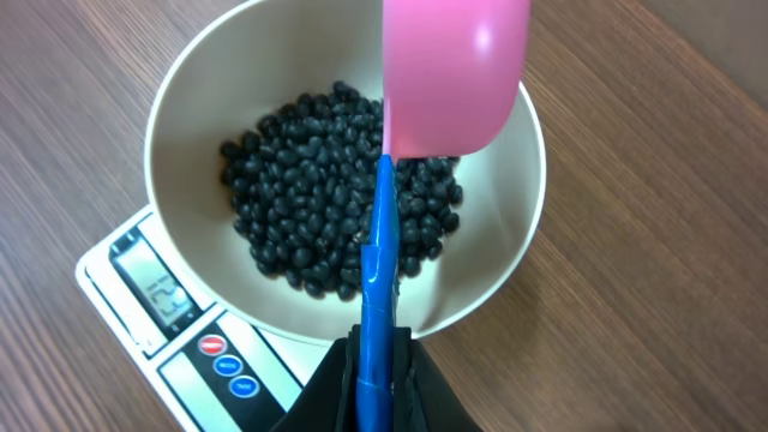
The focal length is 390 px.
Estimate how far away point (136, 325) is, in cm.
21.5
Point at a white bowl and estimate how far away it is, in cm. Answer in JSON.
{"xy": [281, 47], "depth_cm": 20.1}
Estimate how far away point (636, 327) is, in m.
0.26
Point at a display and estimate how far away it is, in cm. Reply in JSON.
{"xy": [156, 283], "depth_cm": 22.0}
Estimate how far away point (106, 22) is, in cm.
28.5
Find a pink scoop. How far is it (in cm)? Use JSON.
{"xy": [454, 40], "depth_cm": 10.1}
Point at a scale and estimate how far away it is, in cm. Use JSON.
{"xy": [228, 372], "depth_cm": 21.0}
